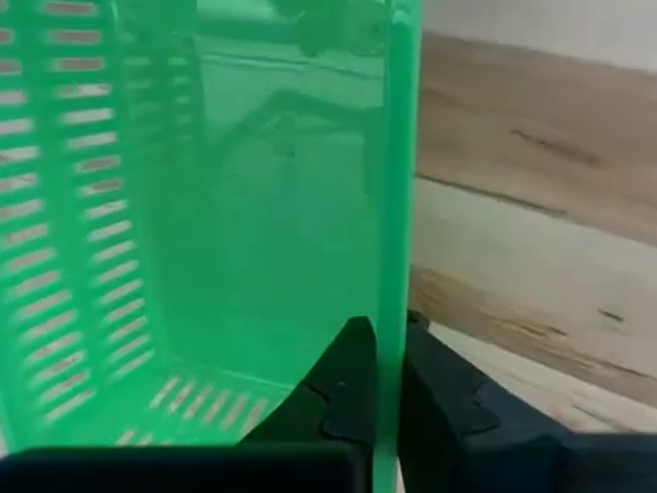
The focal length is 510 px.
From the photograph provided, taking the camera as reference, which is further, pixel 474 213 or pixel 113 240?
pixel 113 240

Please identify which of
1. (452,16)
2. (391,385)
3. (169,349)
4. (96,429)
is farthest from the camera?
(169,349)

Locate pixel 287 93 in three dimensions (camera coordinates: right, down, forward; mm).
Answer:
(-13, -50, 166)

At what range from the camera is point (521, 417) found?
0.064 metres

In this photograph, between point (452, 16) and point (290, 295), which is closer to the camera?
point (452, 16)

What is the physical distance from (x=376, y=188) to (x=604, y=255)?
7.0 cm

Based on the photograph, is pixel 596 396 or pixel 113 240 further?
pixel 113 240

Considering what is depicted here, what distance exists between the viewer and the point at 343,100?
0.160 m

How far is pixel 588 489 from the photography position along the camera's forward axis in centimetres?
3.6

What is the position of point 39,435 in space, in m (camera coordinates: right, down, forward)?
(-0.093, 0.061, 0.162)

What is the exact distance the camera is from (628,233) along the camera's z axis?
14.1 cm

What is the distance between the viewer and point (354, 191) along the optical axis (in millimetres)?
167

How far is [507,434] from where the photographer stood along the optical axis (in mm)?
60

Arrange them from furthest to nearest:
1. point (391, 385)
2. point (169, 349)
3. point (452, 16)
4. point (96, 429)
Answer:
point (169, 349) → point (96, 429) → point (452, 16) → point (391, 385)

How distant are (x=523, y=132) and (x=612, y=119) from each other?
0.077 ft

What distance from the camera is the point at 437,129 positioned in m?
0.161

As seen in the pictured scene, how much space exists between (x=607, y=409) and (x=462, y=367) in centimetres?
9.8

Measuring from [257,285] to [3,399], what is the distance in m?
0.086

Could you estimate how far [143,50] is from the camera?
17.8 cm

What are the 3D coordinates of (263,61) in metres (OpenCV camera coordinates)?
(-0.021, -0.060, 0.166)

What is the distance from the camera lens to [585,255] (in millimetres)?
146

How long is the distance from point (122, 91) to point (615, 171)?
16.3 centimetres

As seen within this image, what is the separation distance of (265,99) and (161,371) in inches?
4.50
